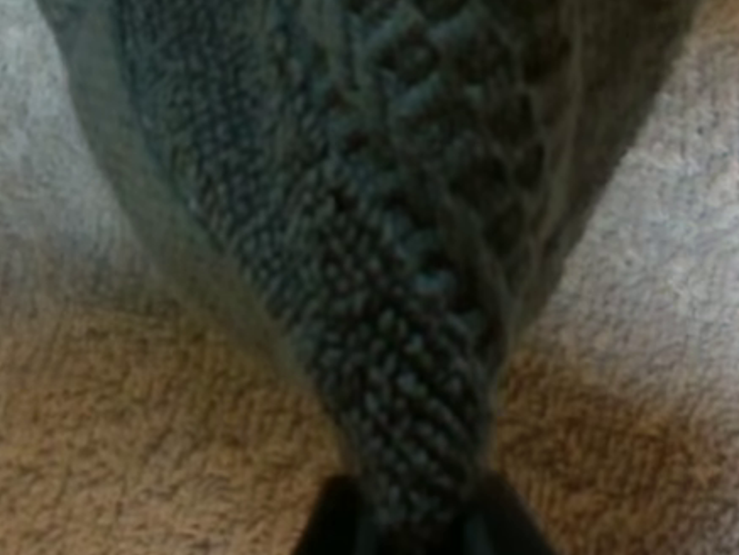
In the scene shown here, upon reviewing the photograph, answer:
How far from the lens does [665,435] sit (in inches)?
6.41

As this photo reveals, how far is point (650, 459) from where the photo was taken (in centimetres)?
16.3

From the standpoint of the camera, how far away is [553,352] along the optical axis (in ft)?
0.53

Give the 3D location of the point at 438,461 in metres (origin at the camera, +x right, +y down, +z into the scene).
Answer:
(0.007, 0.018, 0.104)

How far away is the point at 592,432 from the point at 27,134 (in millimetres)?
103

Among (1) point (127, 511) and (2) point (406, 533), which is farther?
(1) point (127, 511)

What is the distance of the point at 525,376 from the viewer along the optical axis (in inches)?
6.36

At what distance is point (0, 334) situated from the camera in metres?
0.17

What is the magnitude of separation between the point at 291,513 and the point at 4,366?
54mm

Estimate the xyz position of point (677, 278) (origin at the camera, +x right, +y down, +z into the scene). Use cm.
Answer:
(4.7, 0.0, 16.0)

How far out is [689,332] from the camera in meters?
0.16

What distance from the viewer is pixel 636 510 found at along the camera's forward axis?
0.16m

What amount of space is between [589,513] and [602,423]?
0.01m

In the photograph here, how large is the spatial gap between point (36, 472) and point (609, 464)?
0.09m

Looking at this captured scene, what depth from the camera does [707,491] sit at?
16.4 cm

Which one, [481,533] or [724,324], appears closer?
[481,533]

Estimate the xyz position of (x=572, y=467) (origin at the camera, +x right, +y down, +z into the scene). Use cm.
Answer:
(3.2, 3.0, 16.3)

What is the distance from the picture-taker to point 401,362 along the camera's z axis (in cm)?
10.4

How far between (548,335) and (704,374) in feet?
0.08

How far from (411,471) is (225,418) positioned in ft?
0.23

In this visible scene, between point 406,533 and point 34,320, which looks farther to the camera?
point 34,320
